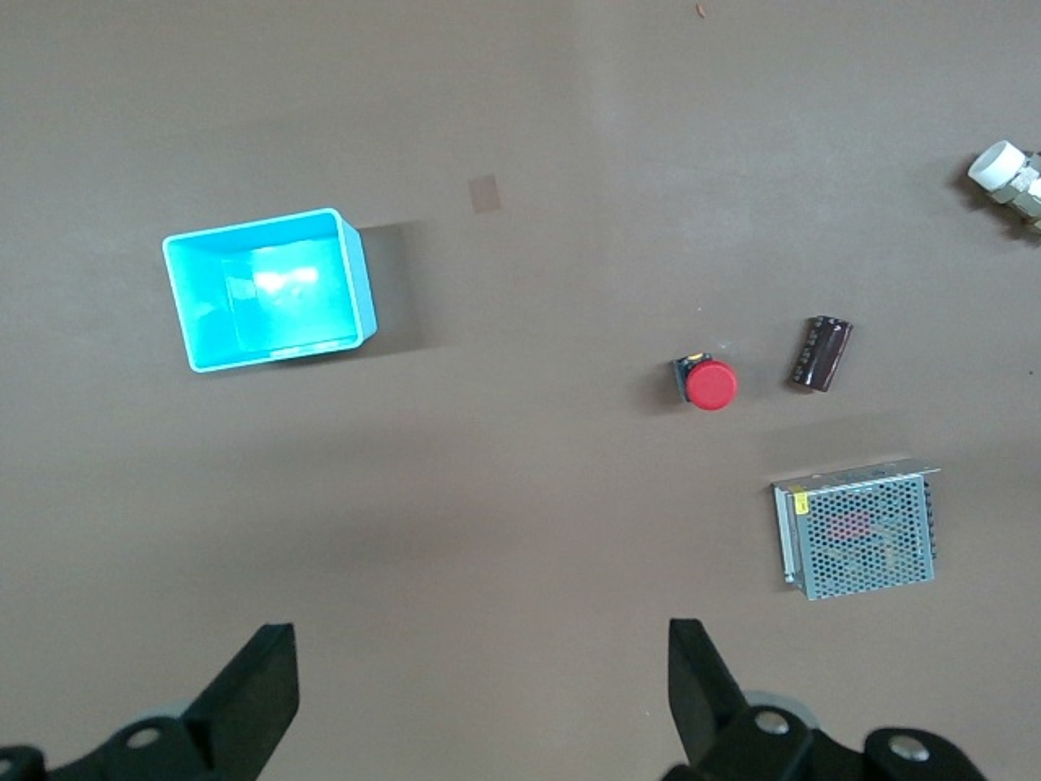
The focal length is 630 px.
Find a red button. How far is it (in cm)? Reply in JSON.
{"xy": [709, 381], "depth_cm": 48.1}
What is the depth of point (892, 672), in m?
0.590
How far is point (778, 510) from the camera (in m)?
0.565
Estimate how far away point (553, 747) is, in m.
0.615
